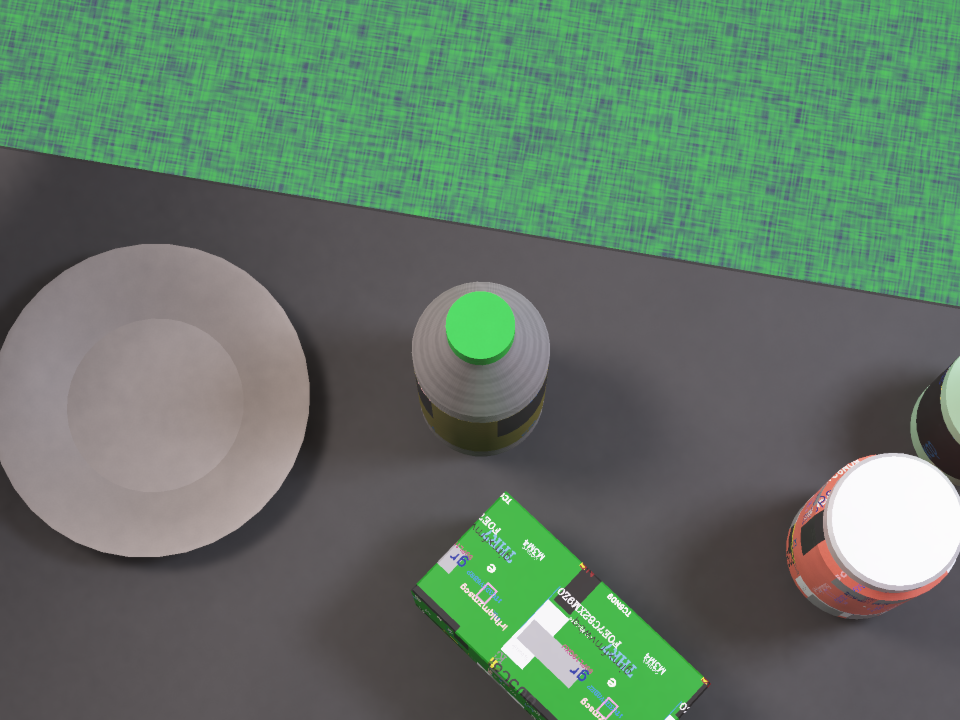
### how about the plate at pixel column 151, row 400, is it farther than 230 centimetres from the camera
No

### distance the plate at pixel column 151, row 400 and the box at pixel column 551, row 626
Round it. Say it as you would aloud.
Twenty-four centimetres

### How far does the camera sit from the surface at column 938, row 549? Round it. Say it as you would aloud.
Ninety-one centimetres

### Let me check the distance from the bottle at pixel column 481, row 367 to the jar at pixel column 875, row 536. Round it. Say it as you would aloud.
Nineteen centimetres

